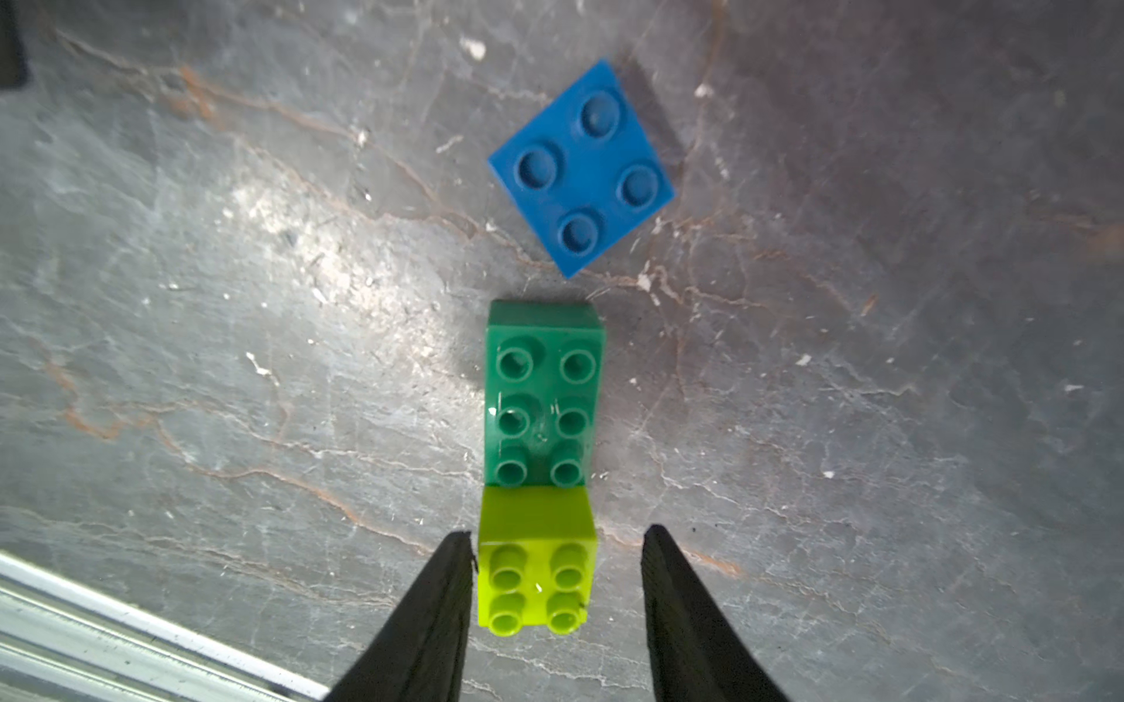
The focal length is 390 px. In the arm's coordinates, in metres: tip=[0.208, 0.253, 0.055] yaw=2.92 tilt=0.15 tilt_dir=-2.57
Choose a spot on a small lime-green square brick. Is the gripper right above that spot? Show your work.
Small lime-green square brick: at (536, 520)
Going straight down, the gripper lands at: (553, 541)
Error right in the image ≈ -0.005 m
Error up in the image ≈ 0.002 m
Image right, in the arm's axes = (cos(yaw), sin(yaw)) = (cos(2.92), sin(2.92)) = (-0.976, 0.220)
Image up, in the arm's axes = (-sin(yaw), cos(yaw)) = (-0.220, -0.976)
Move = error right × image right + error up × image up = -0.005 × (-0.976, 0.220) + 0.002 × (-0.220, -0.976) = (0.004, -0.003) m
Goal = tip + move = (0.208, 0.253) + (0.004, -0.003) = (0.212, 0.250) m
Length of the move = √(0.004² + (-0.003)²) = 0.005 m
Lined up (within 0.02 m)? 0.005 < 0.02, so yes
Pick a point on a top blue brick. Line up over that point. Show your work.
Top blue brick: at (579, 171)
Going straight down, the gripper lands at: (553, 541)
Error right in the image ≈ 0.007 m
Error up in the image ≈ 0.083 m
Image right, in the arm's axes = (cos(yaw), sin(yaw)) = (cos(2.92), sin(2.92)) = (-0.976, 0.220)
Image up, in the arm's axes = (-sin(yaw), cos(yaw)) = (-0.220, -0.976)
Move = error right × image right + error up × image up = 0.007 × (-0.976, 0.220) + 0.083 × (-0.220, -0.976) = (-0.025, -0.079) m
Goal = tip + move = (0.208, 0.253) + (-0.025, -0.079) = (0.183, 0.174) m
Length of the move = √((-0.025)² + (-0.079)²) = 0.083 m
Lined up already (within 0.02 m)? 0.083 ≥ 0.02, so no
